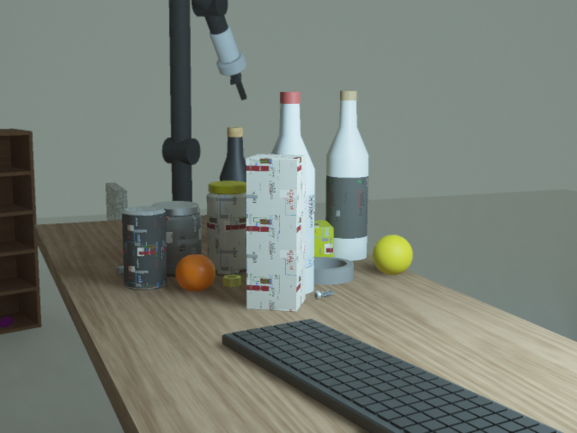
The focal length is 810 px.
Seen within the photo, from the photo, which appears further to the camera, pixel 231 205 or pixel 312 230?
pixel 231 205

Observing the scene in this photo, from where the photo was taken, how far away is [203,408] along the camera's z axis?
2.609ft

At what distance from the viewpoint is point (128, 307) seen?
1153 mm

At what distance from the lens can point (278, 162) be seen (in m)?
1.101

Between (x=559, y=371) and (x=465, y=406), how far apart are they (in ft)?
0.643

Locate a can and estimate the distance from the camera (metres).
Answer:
(144, 247), 1.229 metres

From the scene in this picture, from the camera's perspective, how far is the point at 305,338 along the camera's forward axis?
37.81 inches

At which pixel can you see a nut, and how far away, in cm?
(232, 280), 126.4 cm

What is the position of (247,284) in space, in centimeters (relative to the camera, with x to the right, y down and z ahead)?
(-5.7, 9.6, 113.8)

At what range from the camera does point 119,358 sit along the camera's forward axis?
93.8 centimetres

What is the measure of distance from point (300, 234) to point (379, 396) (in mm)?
396

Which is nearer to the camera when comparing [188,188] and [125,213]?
[125,213]

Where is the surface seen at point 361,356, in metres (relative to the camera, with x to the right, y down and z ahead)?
(0.080, 0.154, 0.899)

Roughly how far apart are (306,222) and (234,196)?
0.522 ft

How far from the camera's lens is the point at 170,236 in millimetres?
1316

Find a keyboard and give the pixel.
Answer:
(373,383)

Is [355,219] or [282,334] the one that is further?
[355,219]

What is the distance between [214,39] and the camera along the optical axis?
6.417 feet

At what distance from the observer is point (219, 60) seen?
200.2cm

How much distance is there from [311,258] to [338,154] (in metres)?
0.274

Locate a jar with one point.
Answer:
(227,227)
